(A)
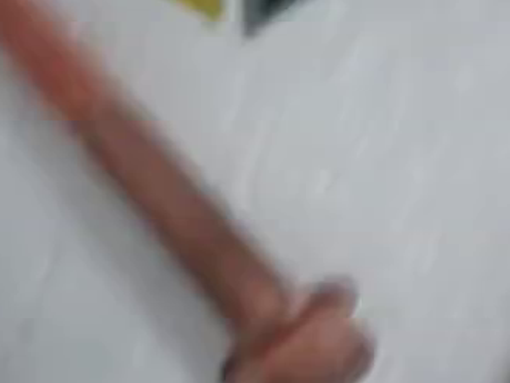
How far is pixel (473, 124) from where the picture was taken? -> Depth: 0.214 m.
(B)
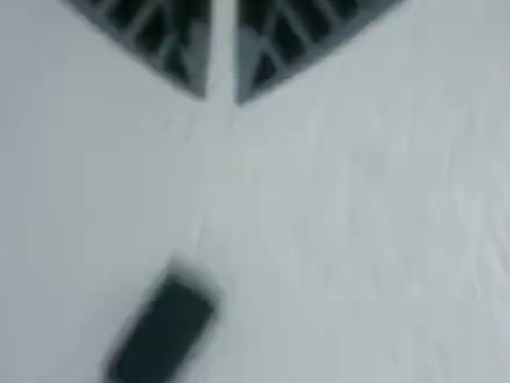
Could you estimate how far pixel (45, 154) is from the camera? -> About 0.290 m from the camera.
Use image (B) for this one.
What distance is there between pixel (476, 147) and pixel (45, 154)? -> Around 0.236 m, point to point.
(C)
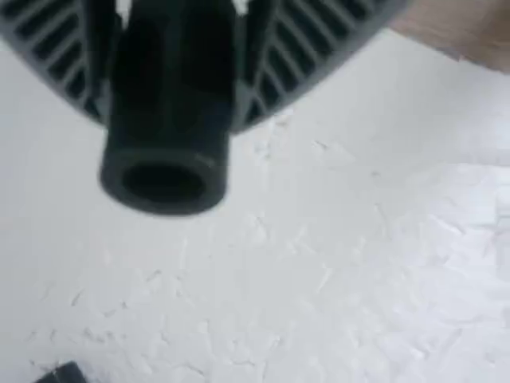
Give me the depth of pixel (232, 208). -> I'd estimate 0.261 m.
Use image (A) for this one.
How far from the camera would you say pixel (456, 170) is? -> Its depth is about 0.214 m.
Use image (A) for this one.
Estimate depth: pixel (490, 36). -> It's about 0.216 m away.
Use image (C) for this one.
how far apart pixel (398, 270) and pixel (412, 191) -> I get 0.061 m.
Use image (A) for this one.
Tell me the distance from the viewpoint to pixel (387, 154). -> 0.213 m, roughly.
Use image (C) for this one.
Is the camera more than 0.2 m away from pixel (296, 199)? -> yep
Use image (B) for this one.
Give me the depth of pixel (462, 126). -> Around 0.284 m.
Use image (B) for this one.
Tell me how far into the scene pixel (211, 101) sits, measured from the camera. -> Roughly 0.287 m from the viewpoint.
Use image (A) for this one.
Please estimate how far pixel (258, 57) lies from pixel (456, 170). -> Somewhere around 0.069 m.
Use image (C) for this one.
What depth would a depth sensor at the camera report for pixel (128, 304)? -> Somewhere near 0.267 m.
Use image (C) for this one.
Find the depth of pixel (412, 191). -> It's roughly 0.264 m from the lens.
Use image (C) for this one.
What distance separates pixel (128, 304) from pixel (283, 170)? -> About 0.152 m, straight-line.
